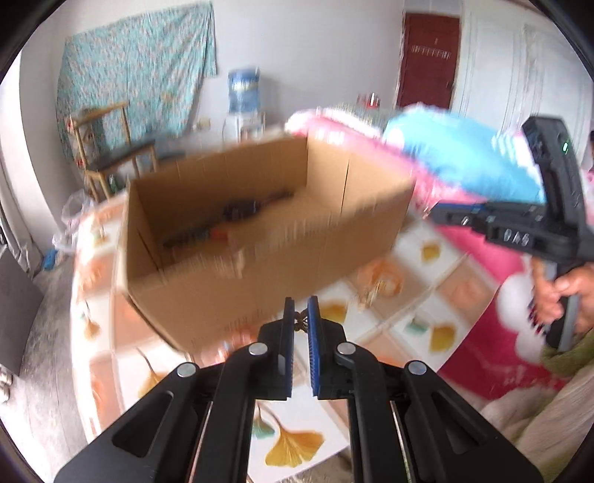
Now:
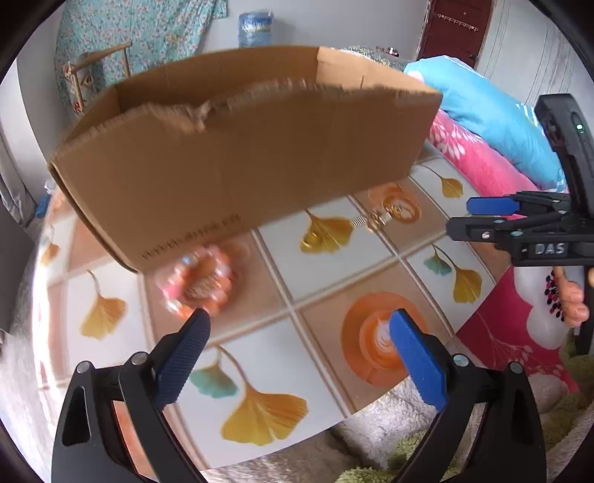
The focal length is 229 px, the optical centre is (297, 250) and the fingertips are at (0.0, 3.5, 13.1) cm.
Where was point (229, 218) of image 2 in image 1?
[256, 312]
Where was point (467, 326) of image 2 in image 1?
[443, 369]
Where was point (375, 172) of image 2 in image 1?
[363, 258]
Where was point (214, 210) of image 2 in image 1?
[245, 310]
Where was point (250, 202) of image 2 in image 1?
[271, 301]
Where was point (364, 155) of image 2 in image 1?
[352, 252]
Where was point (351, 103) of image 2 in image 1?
[338, 230]
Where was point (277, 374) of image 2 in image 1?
[302, 417]
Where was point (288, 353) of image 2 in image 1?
[308, 403]
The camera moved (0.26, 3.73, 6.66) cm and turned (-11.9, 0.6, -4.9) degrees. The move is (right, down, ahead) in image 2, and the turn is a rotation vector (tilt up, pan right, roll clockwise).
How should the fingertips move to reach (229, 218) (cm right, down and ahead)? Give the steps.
Same point in image 1: (256, 312)
Lens distortion: too large to triangulate
Depth ≈ 15.5 cm
Right of the camera = (x − centre x) × depth ÷ focal length = (229 − 297) × 15.5 ÷ 229 = -4.6 cm
Down from the camera = (y − centre y) × depth ÷ focal length = (218 − 250) × 15.5 ÷ 229 = -2.2 cm
From the fingertips = (right, down, depth) − fingertips = (-4.6, -2.2, 15.5) − (0.0, 3.5, 13.1) = (-4.6, -5.7, 2.4) cm
Between the fingers? no
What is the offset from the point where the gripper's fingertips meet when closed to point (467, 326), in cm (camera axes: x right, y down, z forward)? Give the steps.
Same point in image 1: (443, 369)
Lens distortion: too large to triangulate
Depth ≈ 14.8 cm
Right of the camera ≈ 14.6 cm
Down from the camera ≈ 6.5 cm
From the fingertips = (right, down, depth) − fingertips = (14.6, 6.5, 14.8) − (0.0, 3.5, 13.1) = (14.6, 3.0, 1.7) cm
Between the fingers? no
